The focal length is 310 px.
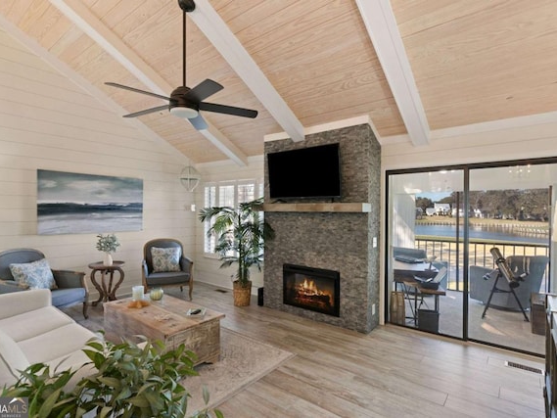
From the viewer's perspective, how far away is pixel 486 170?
11.7ft

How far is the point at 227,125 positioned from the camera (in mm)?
4970

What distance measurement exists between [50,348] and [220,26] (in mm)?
3178

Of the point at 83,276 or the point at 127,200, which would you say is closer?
the point at 83,276

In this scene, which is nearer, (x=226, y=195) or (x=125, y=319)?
(x=125, y=319)

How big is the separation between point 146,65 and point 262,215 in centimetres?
285

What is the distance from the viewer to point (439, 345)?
3.57 metres

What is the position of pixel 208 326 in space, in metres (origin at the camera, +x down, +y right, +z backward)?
(1.18, -0.71, -3.08)

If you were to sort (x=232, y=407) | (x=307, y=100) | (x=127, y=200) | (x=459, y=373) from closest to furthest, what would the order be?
1. (x=232, y=407)
2. (x=459, y=373)
3. (x=307, y=100)
4. (x=127, y=200)

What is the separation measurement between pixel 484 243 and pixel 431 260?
0.64 metres

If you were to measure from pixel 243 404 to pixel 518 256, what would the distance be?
3311 mm

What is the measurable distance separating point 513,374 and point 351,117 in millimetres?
3206

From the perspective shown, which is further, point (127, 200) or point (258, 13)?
point (127, 200)

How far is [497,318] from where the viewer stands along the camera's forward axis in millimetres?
3596

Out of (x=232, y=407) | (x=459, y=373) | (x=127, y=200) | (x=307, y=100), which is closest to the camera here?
(x=232, y=407)

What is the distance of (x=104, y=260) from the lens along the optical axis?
4.78m

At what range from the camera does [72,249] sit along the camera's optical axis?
4.89 meters

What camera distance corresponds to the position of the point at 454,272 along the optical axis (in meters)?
3.81

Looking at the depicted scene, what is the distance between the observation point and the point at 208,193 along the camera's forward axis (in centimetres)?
654

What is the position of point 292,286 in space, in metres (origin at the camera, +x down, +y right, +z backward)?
(1.17, 0.20, -4.61)

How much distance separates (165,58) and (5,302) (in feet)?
10.5

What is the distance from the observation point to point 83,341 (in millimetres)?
2592

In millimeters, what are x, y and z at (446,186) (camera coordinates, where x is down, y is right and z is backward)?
(-281, 2105, -3822)
